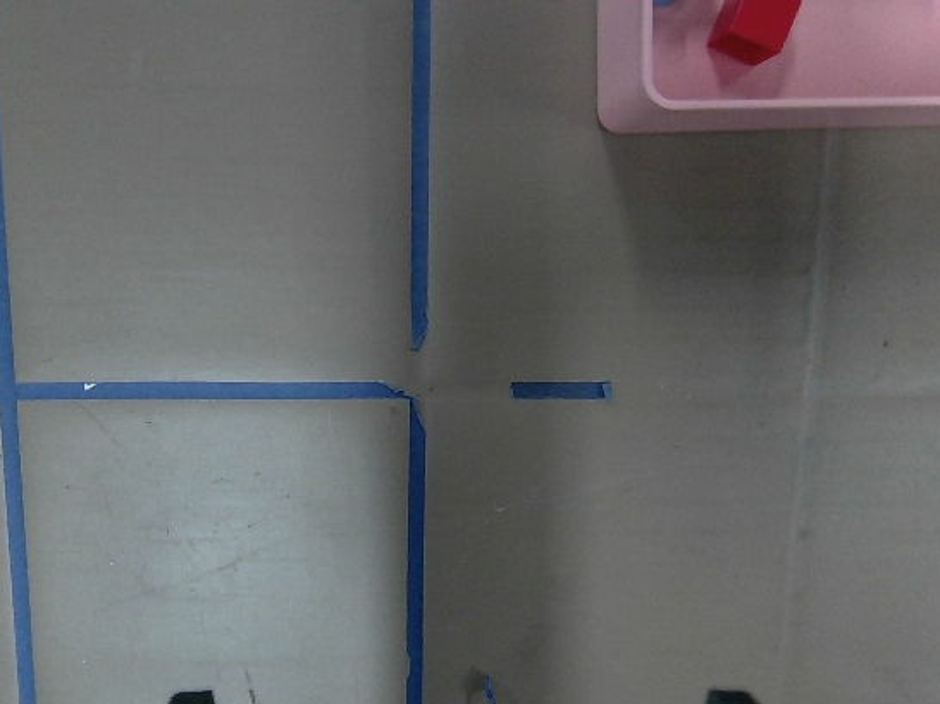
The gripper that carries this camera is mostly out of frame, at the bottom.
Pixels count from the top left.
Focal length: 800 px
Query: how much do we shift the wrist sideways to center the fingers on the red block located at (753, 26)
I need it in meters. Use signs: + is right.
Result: 0.173
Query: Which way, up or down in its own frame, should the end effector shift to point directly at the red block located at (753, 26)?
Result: up
